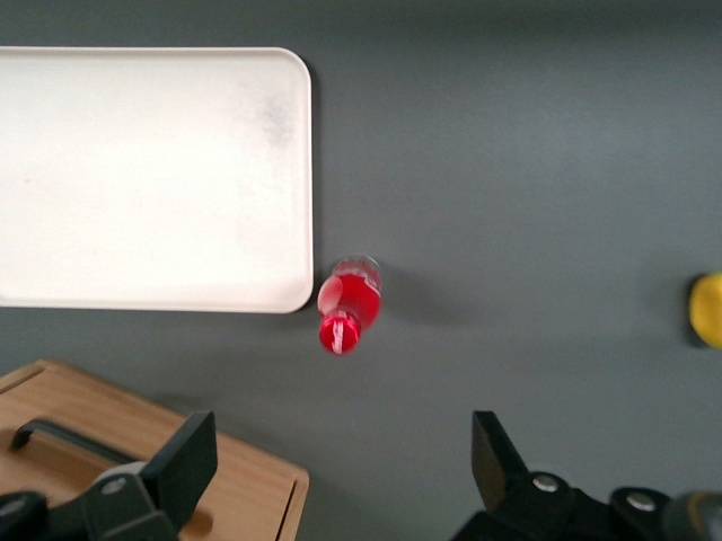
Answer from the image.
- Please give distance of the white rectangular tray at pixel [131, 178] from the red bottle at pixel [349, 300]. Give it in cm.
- 29.0cm.
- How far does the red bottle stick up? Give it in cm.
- 17.8cm.
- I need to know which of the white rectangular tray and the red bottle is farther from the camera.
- The white rectangular tray.
